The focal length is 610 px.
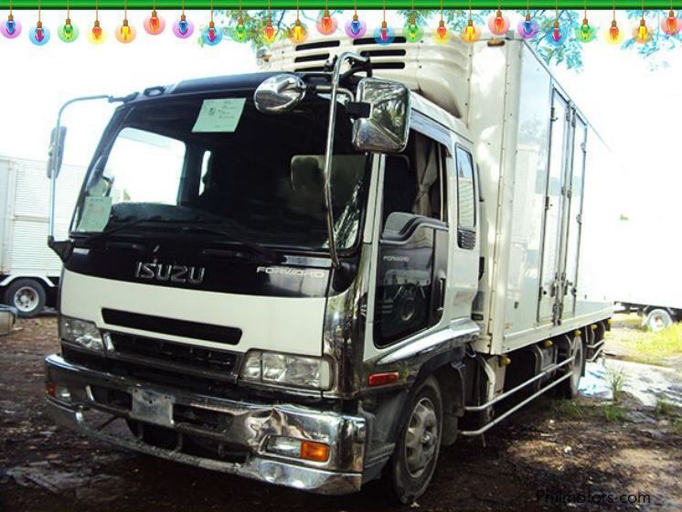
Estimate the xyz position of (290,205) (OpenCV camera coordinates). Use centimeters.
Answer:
(-27, -27, 322)

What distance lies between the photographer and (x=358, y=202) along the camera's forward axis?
308 centimetres

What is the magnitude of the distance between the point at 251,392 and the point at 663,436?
518cm

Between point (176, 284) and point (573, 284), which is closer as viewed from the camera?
point (176, 284)

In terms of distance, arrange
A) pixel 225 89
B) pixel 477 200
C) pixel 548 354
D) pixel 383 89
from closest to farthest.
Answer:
pixel 383 89 → pixel 225 89 → pixel 477 200 → pixel 548 354

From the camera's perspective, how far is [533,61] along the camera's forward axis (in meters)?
4.83

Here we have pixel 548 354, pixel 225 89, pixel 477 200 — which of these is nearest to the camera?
pixel 225 89

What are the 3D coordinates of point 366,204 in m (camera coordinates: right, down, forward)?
(0.13, -0.26, 3.07)

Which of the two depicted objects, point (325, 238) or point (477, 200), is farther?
point (477, 200)

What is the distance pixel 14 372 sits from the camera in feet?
22.7

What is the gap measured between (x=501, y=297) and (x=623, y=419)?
3561 mm

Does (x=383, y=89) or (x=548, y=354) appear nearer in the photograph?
(x=383, y=89)

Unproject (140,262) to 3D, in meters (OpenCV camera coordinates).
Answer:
(-1.10, 0.04, 3.31)

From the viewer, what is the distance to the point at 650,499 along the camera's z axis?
4.50 meters

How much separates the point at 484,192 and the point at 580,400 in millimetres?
4727

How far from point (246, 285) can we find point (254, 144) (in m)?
0.92

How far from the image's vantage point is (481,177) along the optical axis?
4500 millimetres

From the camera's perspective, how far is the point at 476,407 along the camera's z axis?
14.6 feet

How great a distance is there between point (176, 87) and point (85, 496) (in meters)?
2.52

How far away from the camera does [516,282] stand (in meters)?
4.76

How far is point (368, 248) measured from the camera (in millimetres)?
3039

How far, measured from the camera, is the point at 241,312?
3020 mm

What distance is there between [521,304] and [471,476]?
1401 millimetres
